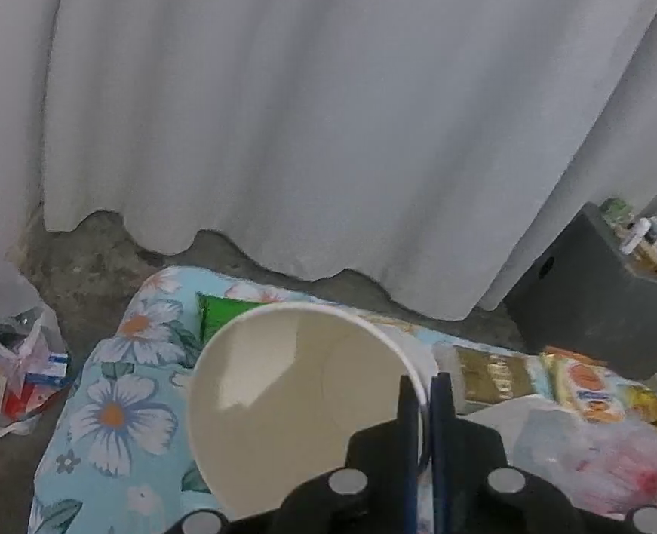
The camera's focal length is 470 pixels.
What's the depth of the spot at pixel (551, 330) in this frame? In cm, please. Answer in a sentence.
The spot at pixel (551, 330) sits 116.8 cm from the camera.
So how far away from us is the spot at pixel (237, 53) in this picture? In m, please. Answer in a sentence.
The spot at pixel (237, 53) sits 0.891 m from the camera.
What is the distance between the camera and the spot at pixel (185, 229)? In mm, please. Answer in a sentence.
The camera is separated from the spot at pixel (185, 229) by 1163 mm.
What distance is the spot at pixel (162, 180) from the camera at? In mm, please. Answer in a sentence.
The spot at pixel (162, 180) has a depth from the camera of 1055 mm.
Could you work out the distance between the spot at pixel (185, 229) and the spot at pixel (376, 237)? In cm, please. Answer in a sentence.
The distance of the spot at pixel (185, 229) from the spot at pixel (376, 237) is about 49.6 cm.
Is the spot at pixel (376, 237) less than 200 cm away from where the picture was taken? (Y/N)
Y
